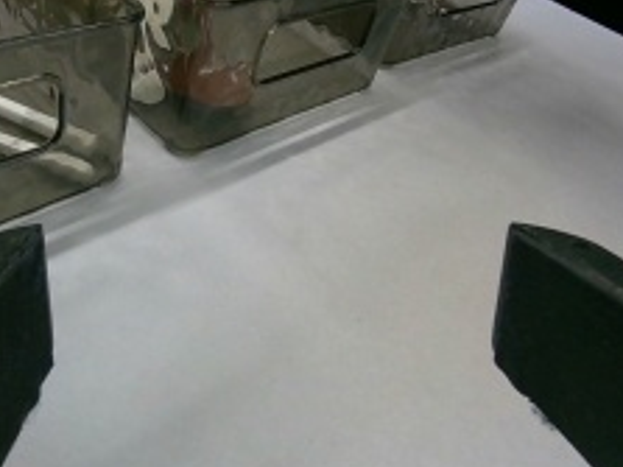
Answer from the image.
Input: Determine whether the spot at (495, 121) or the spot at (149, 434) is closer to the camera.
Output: the spot at (149, 434)
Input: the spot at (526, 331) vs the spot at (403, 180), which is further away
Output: the spot at (403, 180)
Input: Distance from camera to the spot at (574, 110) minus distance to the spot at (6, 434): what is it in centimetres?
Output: 35.0 cm
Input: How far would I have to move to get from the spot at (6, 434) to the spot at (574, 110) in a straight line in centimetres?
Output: 42.4 cm
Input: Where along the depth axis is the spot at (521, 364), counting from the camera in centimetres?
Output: 9.7 cm
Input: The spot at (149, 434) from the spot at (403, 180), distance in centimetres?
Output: 18.5 cm
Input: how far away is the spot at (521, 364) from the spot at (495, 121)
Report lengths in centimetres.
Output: 31.2 cm
